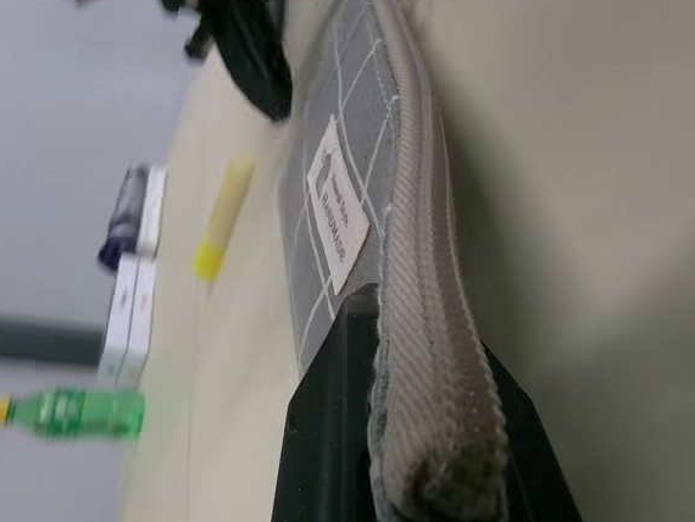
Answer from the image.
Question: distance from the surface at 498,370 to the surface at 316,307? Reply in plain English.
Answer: The actual distance between the surface at 498,370 and the surface at 316,307 is close to 3 inches.

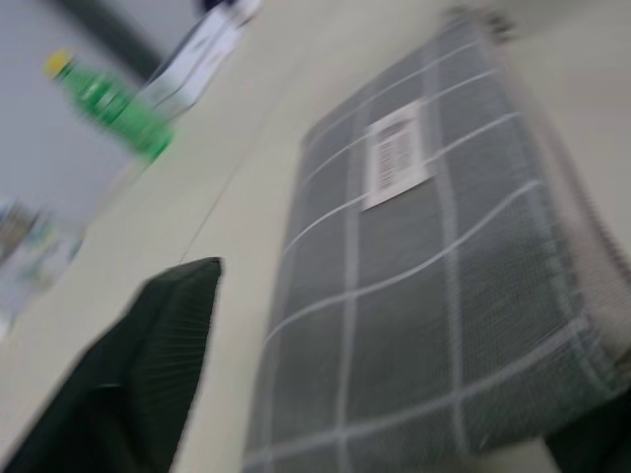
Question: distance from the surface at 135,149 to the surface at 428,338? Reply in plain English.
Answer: The actual distance between the surface at 135,149 and the surface at 428,338 is close to 19 inches.

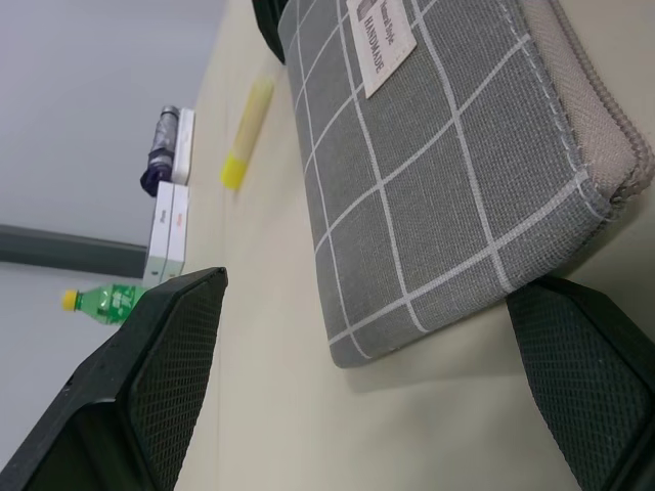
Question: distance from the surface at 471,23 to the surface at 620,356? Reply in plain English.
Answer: The actual distance between the surface at 471,23 and the surface at 620,356 is close to 3 inches.

